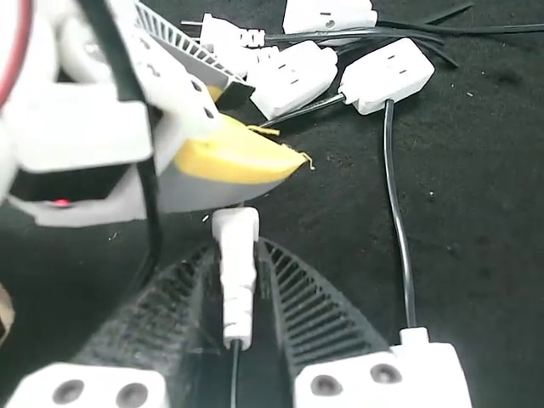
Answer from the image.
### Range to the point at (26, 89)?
~7.3 centimeters

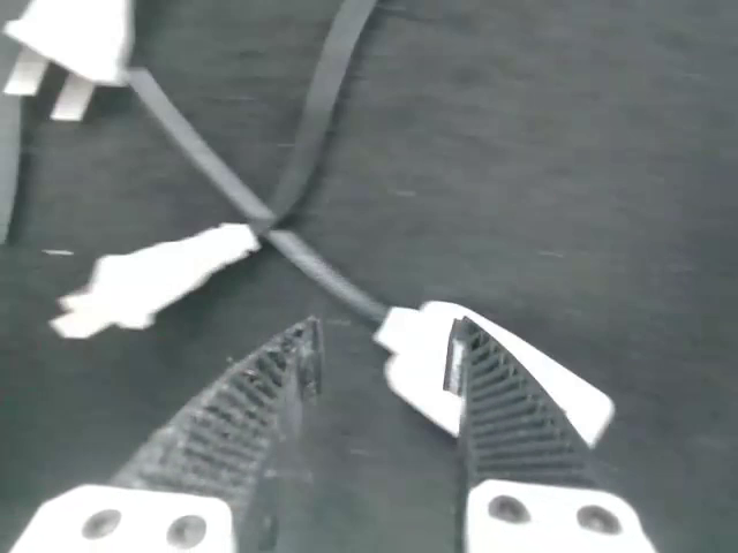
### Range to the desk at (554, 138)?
~15.0 centimeters

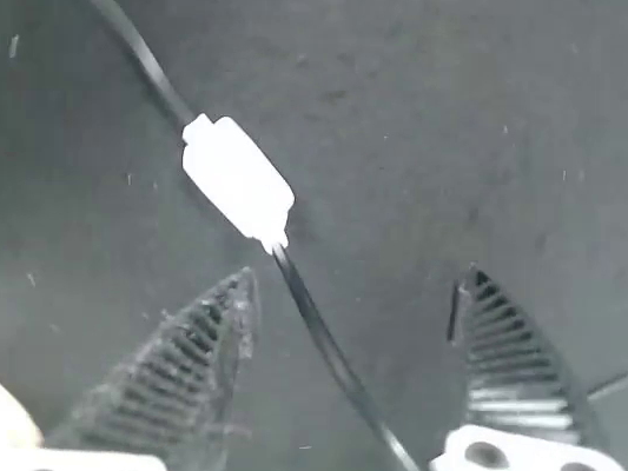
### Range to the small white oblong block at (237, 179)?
~25.7 centimeters

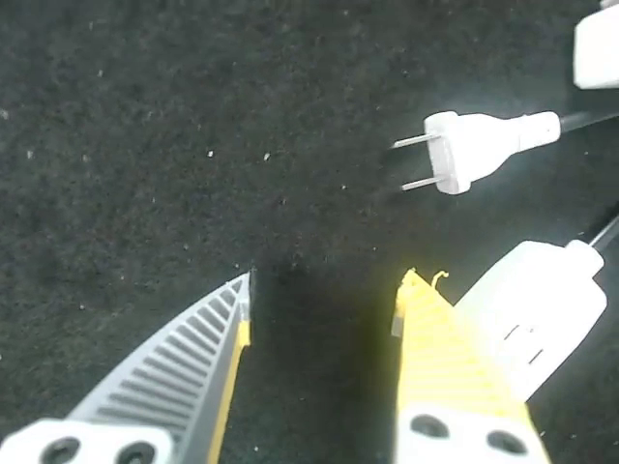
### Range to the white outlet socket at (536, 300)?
~13.1 centimeters

